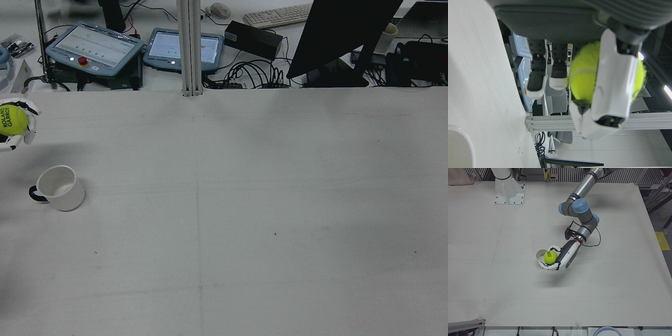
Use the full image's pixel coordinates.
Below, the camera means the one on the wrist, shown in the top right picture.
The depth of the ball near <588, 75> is 110 millimeters.
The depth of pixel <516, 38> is 558 millimeters.
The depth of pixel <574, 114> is 112 millimeters.
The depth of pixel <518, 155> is 556 millimeters.
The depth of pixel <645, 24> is 65 millimeters.
